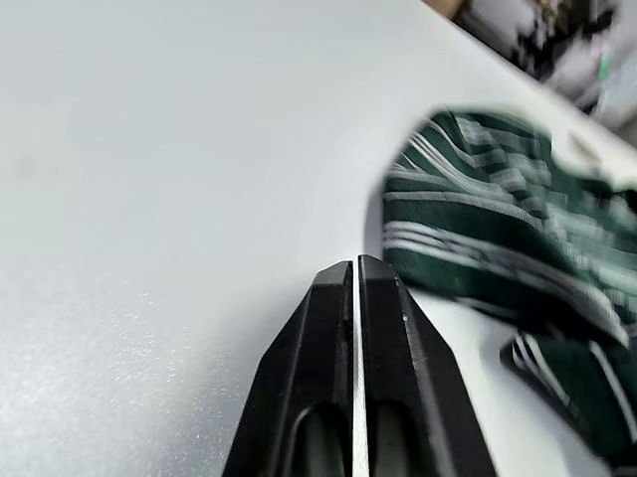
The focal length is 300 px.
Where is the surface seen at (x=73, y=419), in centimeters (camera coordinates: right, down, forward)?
(-6.3, 4.1, 7.4)

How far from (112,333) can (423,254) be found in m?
0.12

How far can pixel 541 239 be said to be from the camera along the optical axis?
0.505 ft

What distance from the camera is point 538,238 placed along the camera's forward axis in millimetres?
154

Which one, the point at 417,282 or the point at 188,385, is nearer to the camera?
the point at 188,385

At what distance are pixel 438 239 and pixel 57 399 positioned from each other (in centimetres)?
15.4

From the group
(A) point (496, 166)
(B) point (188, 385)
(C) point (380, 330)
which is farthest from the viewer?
(A) point (496, 166)

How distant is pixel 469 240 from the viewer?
157 millimetres

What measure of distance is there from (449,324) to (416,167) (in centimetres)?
9.5

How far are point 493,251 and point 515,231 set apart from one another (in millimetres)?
18

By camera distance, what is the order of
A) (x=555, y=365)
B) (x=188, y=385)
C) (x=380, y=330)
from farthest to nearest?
1. (x=555, y=365)
2. (x=188, y=385)
3. (x=380, y=330)

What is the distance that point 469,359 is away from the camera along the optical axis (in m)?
0.13

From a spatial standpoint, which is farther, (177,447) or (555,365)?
(555,365)

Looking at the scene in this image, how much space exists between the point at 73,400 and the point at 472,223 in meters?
0.17

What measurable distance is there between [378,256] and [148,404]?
9.9 cm

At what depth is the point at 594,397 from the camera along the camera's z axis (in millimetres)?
132

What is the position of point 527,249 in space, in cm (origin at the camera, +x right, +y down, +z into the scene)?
(10.0, -0.3, 15.3)

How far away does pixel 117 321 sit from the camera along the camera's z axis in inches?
3.45

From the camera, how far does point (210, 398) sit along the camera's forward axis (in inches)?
3.43

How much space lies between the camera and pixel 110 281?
0.300 feet

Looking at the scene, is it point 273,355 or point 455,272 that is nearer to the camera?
point 273,355

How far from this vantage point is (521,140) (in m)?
0.24

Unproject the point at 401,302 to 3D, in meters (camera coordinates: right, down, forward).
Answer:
(0.017, 0.011, 0.070)
